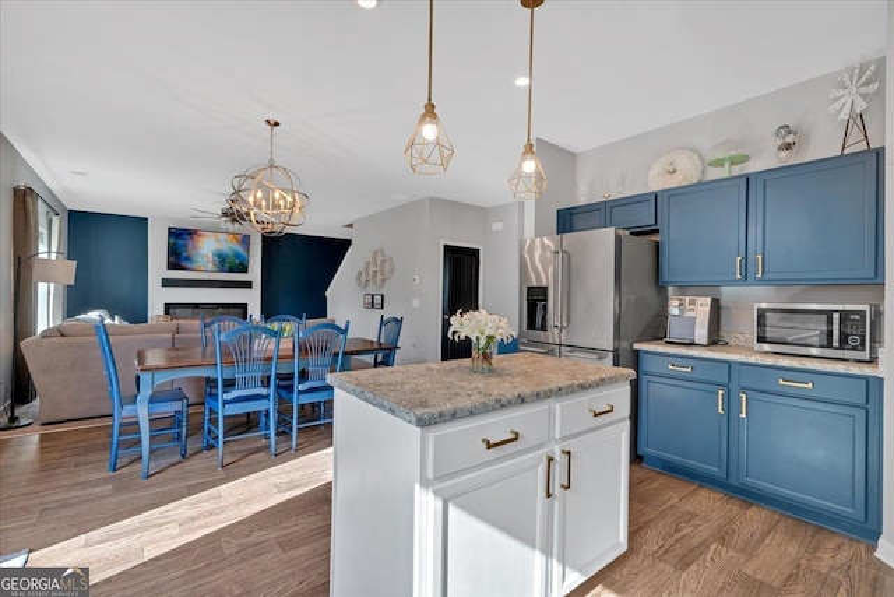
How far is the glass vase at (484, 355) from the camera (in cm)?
179.4
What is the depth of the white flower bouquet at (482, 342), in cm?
176.5
